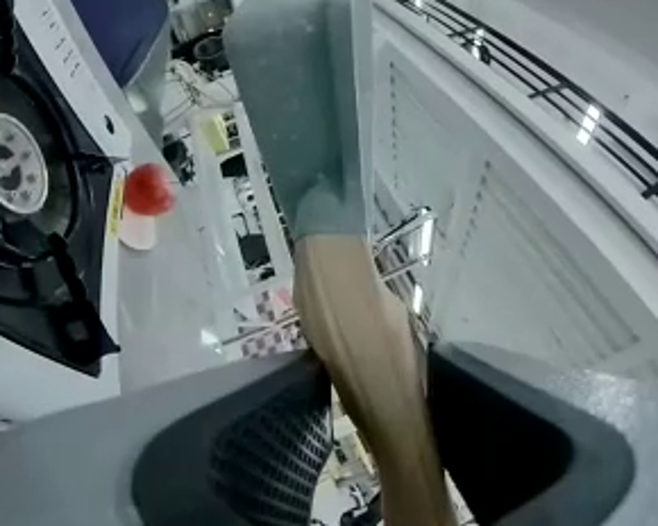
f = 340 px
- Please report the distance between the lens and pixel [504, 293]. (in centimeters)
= 344.1
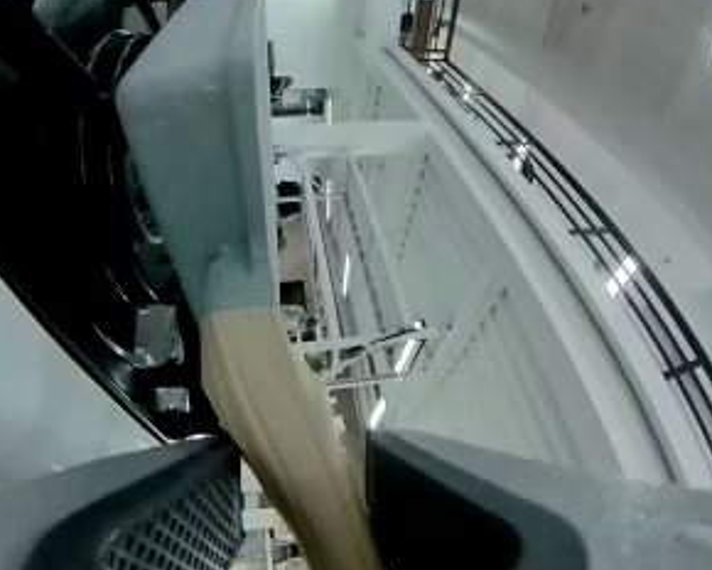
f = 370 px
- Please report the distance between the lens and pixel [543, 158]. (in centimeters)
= 367.2
